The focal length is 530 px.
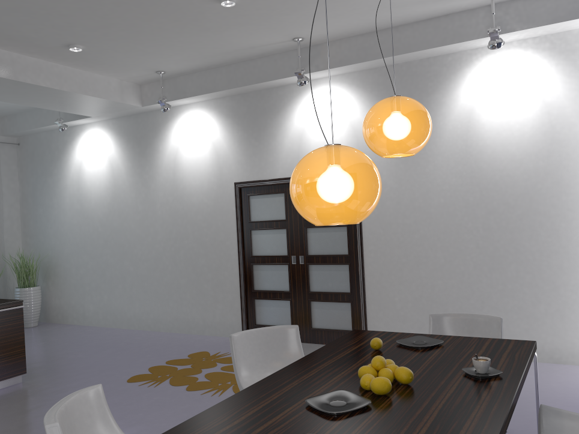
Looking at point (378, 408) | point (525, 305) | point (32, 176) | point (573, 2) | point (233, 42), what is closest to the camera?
point (378, 408)

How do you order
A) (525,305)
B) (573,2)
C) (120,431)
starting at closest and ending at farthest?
(120,431)
(573,2)
(525,305)

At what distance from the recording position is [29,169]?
29.9ft

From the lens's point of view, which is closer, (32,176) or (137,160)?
(137,160)

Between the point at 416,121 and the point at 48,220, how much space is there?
308 inches

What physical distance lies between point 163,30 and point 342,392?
14.1 feet

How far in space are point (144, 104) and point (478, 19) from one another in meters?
4.43

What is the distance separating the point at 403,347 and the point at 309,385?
0.82m

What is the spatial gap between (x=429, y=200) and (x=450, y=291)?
999 mm

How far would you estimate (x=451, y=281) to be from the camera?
5670 mm

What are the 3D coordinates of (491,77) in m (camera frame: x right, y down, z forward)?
(2.05, -1.42, 5.42)

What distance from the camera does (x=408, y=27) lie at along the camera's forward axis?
5528mm

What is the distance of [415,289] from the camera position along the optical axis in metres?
5.86

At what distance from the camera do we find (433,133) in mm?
5724

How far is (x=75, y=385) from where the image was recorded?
530 cm

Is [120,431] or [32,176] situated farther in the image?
[32,176]

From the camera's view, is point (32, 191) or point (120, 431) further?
point (32, 191)

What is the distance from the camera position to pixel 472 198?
5541 millimetres

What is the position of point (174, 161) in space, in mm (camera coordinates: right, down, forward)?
(-1623, -780, 7517)

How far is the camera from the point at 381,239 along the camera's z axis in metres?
6.04

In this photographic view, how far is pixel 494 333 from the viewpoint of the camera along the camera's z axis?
3.68 meters

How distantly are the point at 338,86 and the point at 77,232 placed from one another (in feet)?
16.2

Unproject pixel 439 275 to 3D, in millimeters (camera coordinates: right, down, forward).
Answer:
(1618, 627, 5727)
